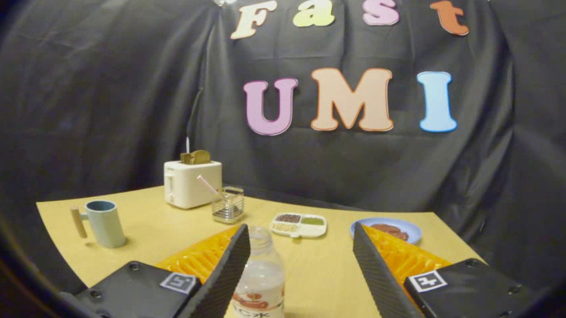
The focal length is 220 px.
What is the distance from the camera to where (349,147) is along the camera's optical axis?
2.982ft

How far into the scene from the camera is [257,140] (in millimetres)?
1117

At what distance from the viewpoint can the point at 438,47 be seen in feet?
2.280

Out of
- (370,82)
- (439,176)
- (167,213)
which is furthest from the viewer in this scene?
(370,82)

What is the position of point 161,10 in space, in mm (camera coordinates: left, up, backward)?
(759, 953, -837)

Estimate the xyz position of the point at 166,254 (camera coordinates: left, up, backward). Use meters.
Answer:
(0.265, -0.245, -0.396)

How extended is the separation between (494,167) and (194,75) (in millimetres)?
1715

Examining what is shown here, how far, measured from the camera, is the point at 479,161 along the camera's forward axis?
0.630 meters

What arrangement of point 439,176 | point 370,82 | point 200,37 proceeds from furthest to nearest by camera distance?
point 200,37
point 370,82
point 439,176

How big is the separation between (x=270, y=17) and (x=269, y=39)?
0.658 ft

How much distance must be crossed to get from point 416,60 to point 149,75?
136.4cm

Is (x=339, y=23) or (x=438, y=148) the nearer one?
(x=438, y=148)

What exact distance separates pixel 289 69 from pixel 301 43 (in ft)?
0.613

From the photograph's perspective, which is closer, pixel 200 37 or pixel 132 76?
pixel 132 76

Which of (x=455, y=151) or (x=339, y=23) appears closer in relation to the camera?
(x=455, y=151)

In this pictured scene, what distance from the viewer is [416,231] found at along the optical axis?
0.465 meters

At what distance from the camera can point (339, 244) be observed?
1.603 ft

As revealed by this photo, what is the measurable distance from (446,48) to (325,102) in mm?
680

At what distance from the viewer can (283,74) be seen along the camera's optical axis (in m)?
1.038

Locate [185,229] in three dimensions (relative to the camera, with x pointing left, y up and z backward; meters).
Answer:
(0.266, -0.221, -0.528)

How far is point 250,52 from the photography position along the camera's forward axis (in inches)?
44.32

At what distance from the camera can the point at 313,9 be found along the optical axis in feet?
3.115

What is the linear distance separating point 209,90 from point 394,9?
3.920ft
